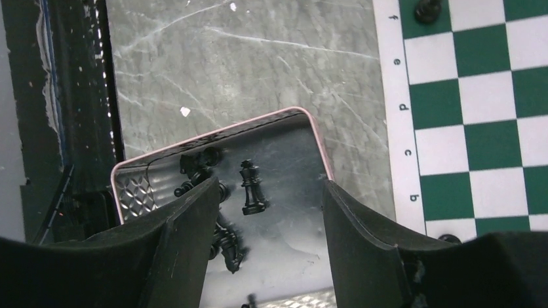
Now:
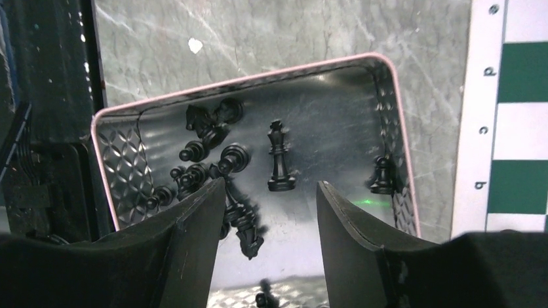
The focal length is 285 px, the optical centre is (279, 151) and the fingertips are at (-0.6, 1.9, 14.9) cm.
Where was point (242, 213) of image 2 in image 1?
[224, 235]
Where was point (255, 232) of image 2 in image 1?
[236, 251]
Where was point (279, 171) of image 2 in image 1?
[250, 198]
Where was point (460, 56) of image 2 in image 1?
[379, 97]
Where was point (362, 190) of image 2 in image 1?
[317, 210]
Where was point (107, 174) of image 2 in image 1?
[122, 210]
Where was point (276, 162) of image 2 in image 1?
[247, 191]
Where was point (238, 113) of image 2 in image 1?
[216, 157]
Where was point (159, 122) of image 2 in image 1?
[162, 171]
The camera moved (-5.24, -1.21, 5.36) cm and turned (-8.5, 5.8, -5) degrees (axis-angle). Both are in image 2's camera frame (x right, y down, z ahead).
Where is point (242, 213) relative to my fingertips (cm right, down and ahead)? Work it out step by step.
In image 1: (224, 235)
Lens distortion: small
Without the rotation = (224, 235) rotated by (8.5, -5.8, 5) degrees = (190, 186)
Shift in x = 190 - 242 = -52 px
Pixels from centre = 190 - 279 = -89 px
Depth = (focal length * move right - pixels from centre * move ahead) / shift = (285 * (-5.24) - (-89) * 5.36) / (-52) = (-1493.4 - (-477.04)) / (-52) = -1016.36 / (-52) = 19.5 cm
Right of the camera = (x - centre x) * depth / focal length = (242 - 279) * 19.5 / 285 = -2.5 cm
Down from the camera = (y - centre y) * depth / focal length = (213 - 151) * 19.5 / 285 = 4.2 cm
Offset = (right, down, depth) - fingertips = (-2.5, 4.2, 19.5) - (-0.6, 1.9, 14.9) = (-1.9, 2.3, 4.6) cm
Would the fingertips close on that exact spot? no
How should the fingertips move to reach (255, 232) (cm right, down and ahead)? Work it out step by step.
In image 1: (236, 251)
Lens distortion: small
Without the rotation = (236, 251) rotated by (8.5, -5.8, 5) degrees = (202, 202)
Shift in x = 202 - 255 = -53 px
Pixels from centre = 202 - 279 = -77 px
Depth = (focal length * move right - pixels from centre * move ahead) / shift = (285 * (-5.24) - (-77) * 5.36) / (-53) = (-1493.4 - (-412.72)) / (-53) = -1080.68 / (-53) = 20.4 cm
Right of the camera = (x - centre x) * depth / focal length = (255 - 279) * 20.4 / 285 = -1.7 cm
Down from the camera = (y - centre y) * depth / focal length = (232 - 151) * 20.4 / 285 = 5.8 cm
Offset = (right, down, depth) - fingertips = (-1.7, 5.8, 20.4) - (-0.6, 1.9, 14.9) = (-1.1, 3.9, 5.5) cm
Would the fingertips close on that exact spot? no
